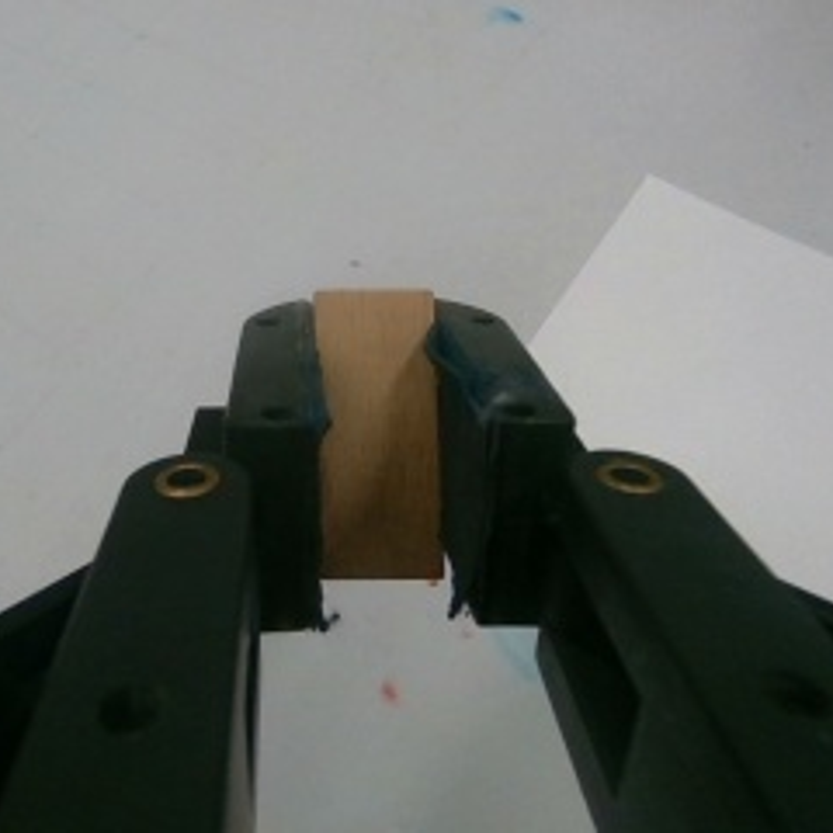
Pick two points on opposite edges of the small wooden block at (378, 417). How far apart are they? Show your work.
Actual span ~ 4.0 cm
Edge pixels: (375, 291), (383, 579)
Span in the image = sqrt((383 - 375)**2 + (579 - 291)**2) = 288 px
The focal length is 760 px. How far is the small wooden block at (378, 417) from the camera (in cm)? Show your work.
Distance = focal length * actual span / span in the image = 760 * 4.0 / 288 = 10.6 cm
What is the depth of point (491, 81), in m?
0.260
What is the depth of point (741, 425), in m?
0.200
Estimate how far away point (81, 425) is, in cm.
22.1
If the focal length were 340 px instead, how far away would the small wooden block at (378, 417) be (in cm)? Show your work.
Distance = focal length * actual span / span in the image = 340 * 4.0 / 288 = 4.7 cm
